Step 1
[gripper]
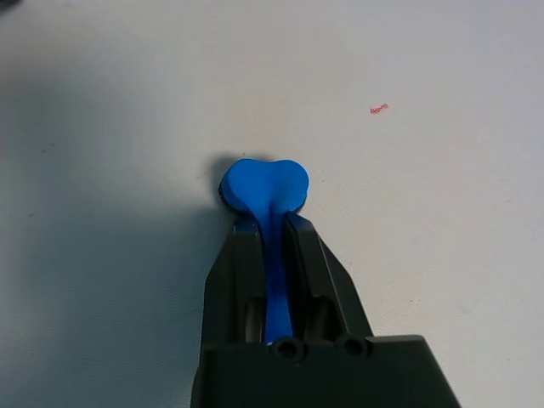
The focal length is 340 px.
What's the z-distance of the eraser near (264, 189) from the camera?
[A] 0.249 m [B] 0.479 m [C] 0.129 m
C
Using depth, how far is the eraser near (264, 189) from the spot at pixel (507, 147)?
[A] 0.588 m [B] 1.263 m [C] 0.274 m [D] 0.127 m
D
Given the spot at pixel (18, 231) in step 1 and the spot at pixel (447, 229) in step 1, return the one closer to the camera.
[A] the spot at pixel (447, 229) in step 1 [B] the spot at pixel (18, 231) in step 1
B
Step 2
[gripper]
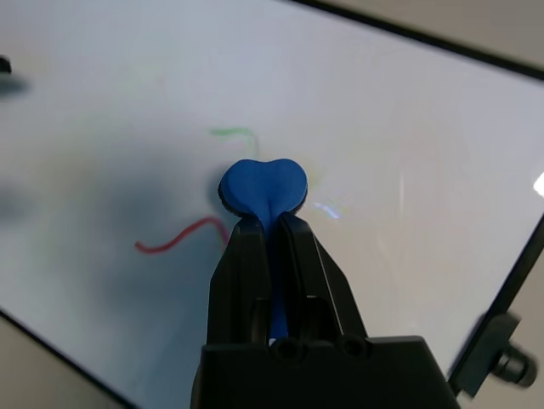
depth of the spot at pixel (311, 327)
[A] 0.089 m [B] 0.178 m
A
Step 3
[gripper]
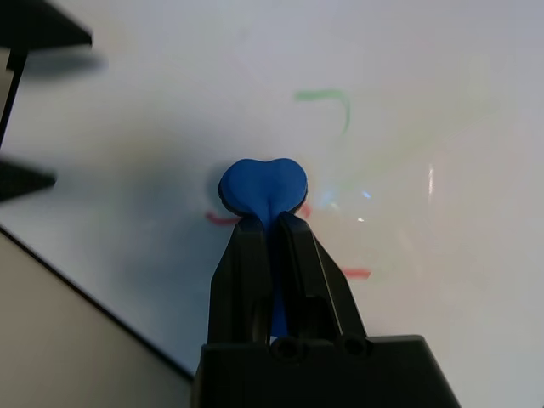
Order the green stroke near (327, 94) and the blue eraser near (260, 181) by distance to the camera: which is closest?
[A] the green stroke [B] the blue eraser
B
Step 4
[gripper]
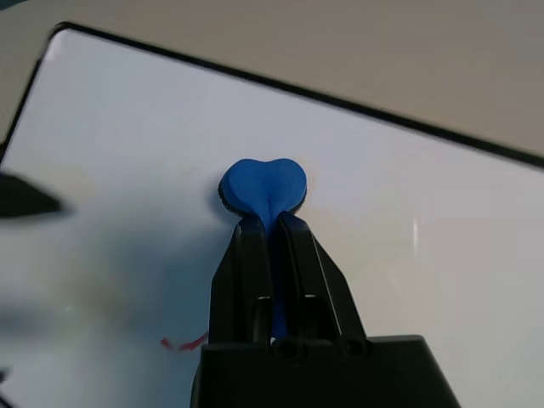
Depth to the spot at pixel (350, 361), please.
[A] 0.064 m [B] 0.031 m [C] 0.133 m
A
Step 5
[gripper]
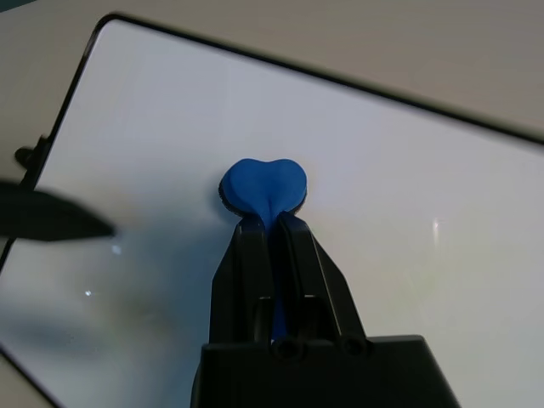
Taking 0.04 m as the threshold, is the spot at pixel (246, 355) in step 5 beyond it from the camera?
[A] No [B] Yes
B
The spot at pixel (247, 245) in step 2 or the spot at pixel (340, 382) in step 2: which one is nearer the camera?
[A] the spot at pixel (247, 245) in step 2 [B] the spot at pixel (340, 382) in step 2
B
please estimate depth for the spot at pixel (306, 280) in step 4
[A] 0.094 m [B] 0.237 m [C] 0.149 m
A
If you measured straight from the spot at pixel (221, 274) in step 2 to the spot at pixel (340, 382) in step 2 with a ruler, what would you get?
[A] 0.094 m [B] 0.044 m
B
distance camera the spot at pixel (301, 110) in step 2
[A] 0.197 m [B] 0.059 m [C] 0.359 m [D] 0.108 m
A
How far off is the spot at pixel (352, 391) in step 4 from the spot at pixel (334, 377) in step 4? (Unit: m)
0.004 m.
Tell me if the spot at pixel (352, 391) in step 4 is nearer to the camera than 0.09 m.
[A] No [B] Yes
B
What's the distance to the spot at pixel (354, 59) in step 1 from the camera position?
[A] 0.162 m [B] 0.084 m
A
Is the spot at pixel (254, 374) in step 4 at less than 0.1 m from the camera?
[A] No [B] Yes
B
